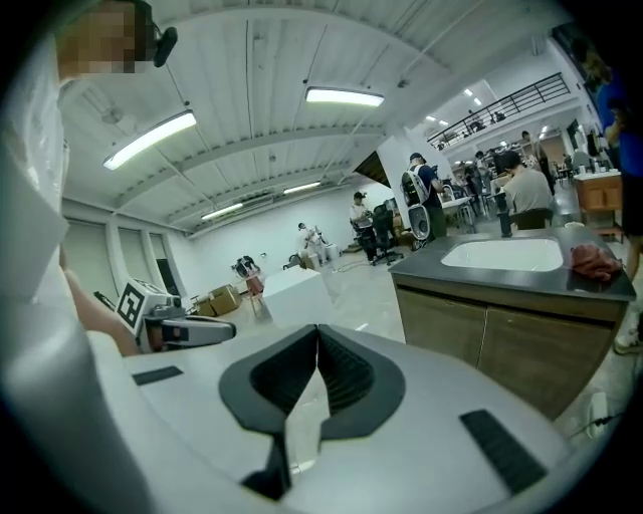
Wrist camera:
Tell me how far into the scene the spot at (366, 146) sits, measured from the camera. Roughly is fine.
Close to 3.5m.
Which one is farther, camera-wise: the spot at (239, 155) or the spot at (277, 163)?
It's the spot at (277, 163).
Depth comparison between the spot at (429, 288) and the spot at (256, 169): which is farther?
I'd go with the spot at (256, 169).
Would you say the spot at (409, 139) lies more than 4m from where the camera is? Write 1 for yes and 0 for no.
0
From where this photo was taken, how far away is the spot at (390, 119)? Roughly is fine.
It's about 2.5m away.
